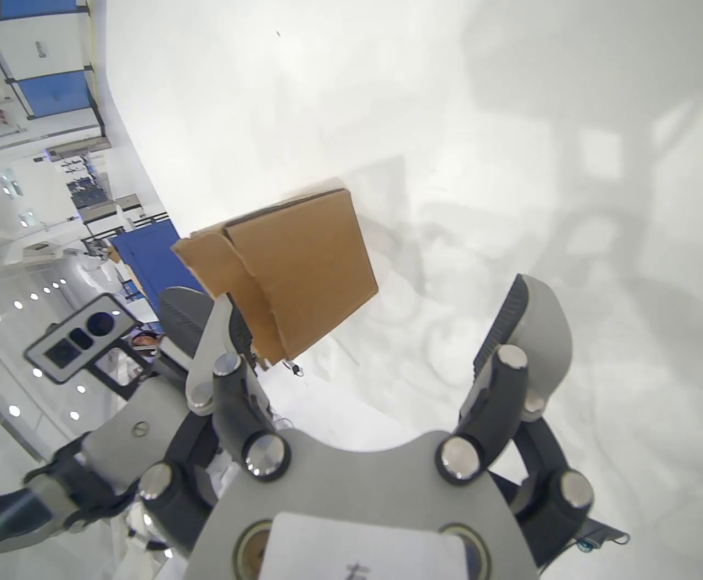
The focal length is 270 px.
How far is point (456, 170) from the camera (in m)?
0.118
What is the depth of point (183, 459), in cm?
6.8
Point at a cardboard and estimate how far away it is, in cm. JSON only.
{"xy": [294, 265], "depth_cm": 14.8}
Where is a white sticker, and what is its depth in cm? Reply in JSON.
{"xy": [311, 548], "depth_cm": 4.4}
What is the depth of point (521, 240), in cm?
11.3
